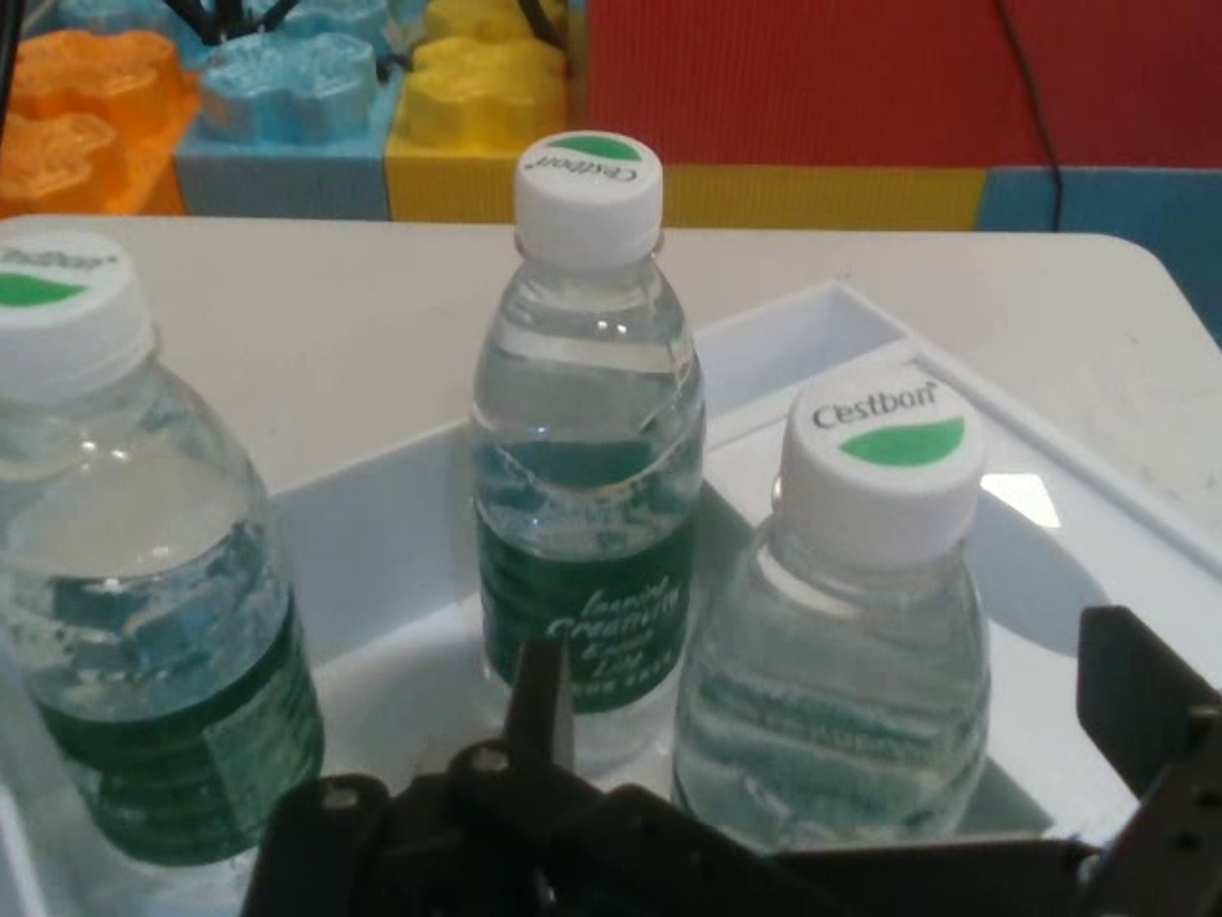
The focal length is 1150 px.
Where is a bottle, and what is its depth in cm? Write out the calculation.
Location: (833, 692)
Opposite edges: (712, 602), (981, 615)
Size in pixels = sqrt((981 - 712)^2 + (615 - 602)^2) = 269 px
Physical size: about 4.7 cm
Depth = focal length * physical size / size in pixels = 1150 * 4.7 / 269 = 20.1 cm
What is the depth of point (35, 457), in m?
0.213
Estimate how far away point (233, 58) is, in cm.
85.6
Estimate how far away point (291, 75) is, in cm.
83.9
